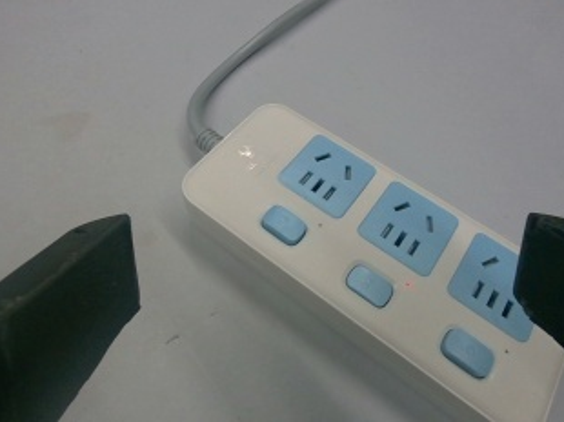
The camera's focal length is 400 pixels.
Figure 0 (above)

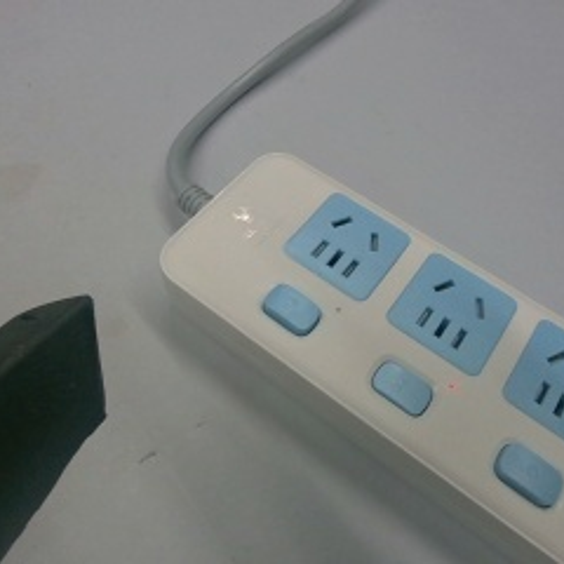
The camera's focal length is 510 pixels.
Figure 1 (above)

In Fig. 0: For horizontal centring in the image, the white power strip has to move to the left.
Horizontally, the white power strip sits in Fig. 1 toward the right.
